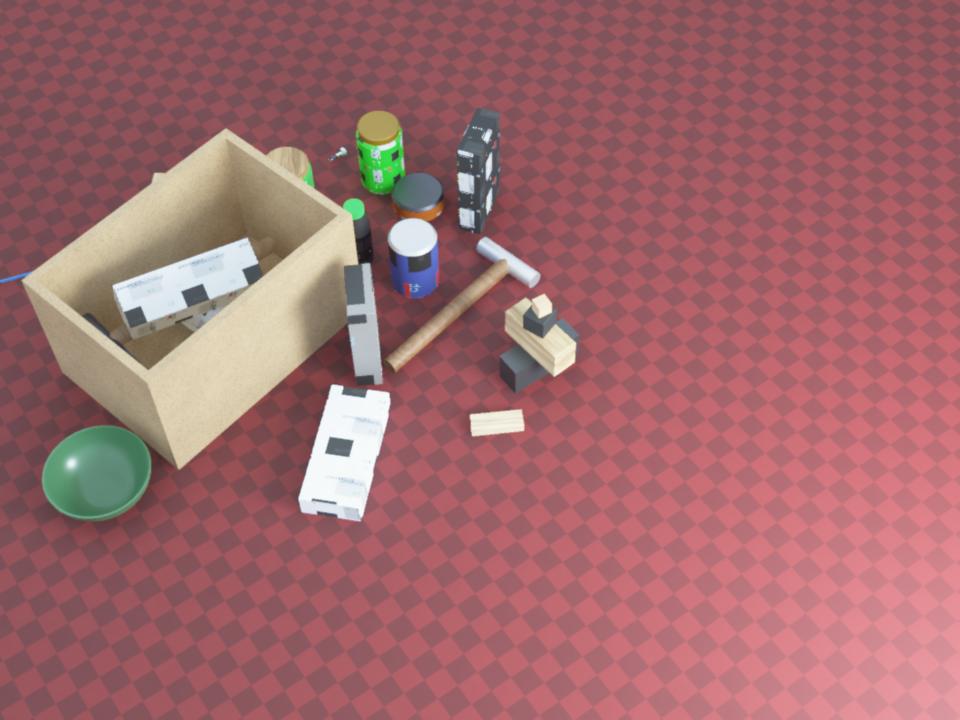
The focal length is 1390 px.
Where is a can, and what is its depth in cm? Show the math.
Location: (413, 258)
Endpoints: (411, 219), (415, 297)
Size in pixels = √((415 - 411)² + (297 - 219)²) = 78 px
Physical size ≈ 12.2 cm
Distance = focal length · physical size / size in pixels = 1390 · 12.2 / 78 = 217.4 cm
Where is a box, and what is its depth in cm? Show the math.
Location: (345, 453)
Endpoints: (315, 444), (375, 460)
Size in pixels = √((375 - 315)² + (460 - 444)²) = 62 px
Physical size ≈ 8.9 cm
Distance = focal length · physical size / size in pixels = 1390 · 8.9 / 62 = 199.5 cm
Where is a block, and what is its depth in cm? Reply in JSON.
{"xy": [544, 349], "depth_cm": 197.3}
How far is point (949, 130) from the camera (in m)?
2.349
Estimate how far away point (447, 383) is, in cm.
205.7
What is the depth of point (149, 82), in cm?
243.1
